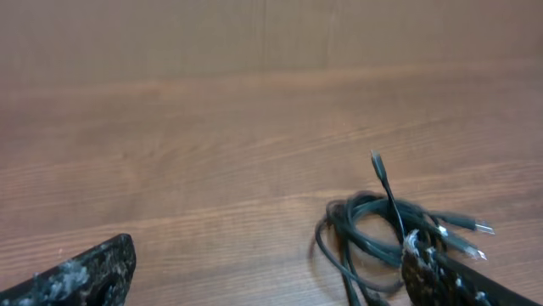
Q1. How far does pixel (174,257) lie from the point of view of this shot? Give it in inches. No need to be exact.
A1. approximately 10 in

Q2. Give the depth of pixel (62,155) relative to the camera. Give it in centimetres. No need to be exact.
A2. approximately 37 cm

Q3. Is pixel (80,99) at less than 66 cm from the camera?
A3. yes

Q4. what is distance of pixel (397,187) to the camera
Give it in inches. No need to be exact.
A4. approximately 14 in

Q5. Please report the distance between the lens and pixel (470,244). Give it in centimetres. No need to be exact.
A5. approximately 26 cm

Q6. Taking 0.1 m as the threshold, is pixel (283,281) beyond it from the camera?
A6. yes

